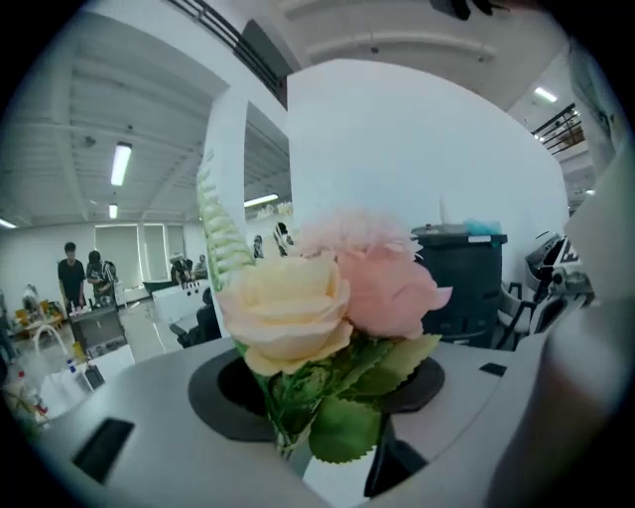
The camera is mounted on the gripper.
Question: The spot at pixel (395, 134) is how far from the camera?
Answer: 1.23m.

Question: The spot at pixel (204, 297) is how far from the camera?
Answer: 1.00m.

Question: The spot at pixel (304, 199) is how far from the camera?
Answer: 1.68m.

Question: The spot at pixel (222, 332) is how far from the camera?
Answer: 0.97m.

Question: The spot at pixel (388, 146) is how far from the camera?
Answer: 1.28m.

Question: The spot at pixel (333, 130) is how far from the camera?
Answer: 1.44m.

